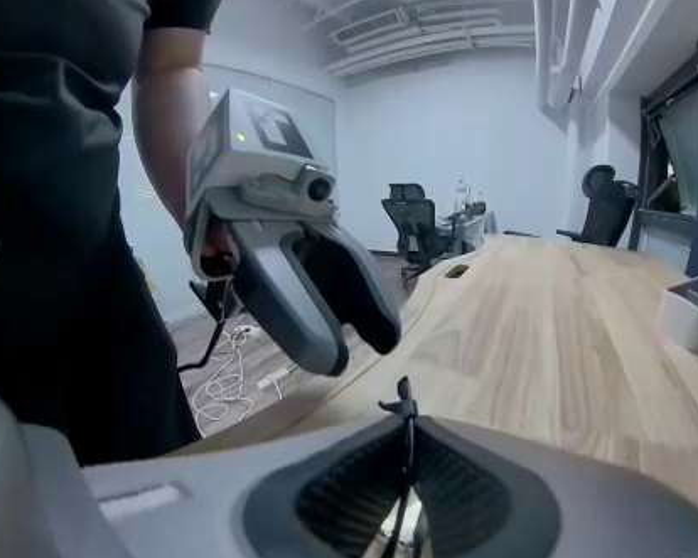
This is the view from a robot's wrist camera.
[request] depth of the surface at (378, 112)
[reply] The surface at (378, 112) sits about 10.5 ft away.
[request] depth of the surface at (201, 243)
[reply] The surface at (201, 243) sits about 0.5 ft away.
[request] depth of the surface at (314, 78)
[reply] The surface at (314, 78) sits about 9.9 ft away.
[request] depth of the surface at (370, 349)
[reply] The surface at (370, 349) sits about 0.9 ft away.
